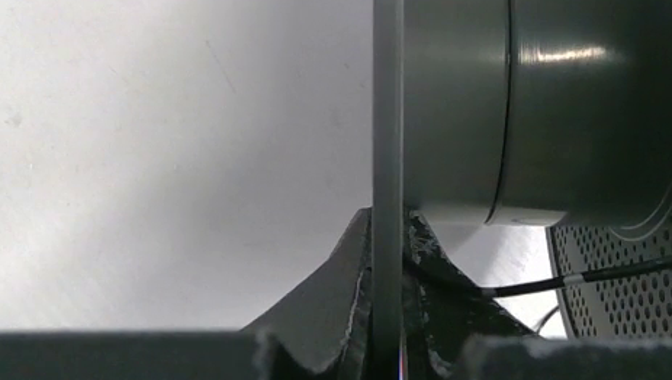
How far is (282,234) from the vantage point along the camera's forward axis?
25.5 centimetres

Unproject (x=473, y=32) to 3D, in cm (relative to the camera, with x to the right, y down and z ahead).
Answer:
(3.3, -3.7, 14.5)

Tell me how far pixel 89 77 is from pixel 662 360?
0.250m

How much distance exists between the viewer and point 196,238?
251 millimetres

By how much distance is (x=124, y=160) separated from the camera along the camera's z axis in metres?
0.249

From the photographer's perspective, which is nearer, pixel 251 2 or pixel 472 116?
pixel 472 116

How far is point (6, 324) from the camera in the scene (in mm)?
240

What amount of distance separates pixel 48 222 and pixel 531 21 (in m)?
0.189

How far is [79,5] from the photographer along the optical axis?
25.1 cm

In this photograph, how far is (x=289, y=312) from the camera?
88 millimetres

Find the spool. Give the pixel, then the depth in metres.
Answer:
[591, 67], 0.142 metres

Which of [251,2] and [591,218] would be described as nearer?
[591,218]

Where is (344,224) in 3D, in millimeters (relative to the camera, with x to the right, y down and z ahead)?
(4, 13, 258)

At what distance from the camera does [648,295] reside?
153mm

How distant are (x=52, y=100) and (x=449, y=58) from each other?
0.168m

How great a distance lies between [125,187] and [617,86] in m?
0.182

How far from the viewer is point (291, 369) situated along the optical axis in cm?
3.9

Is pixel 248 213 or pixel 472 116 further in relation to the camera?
pixel 248 213
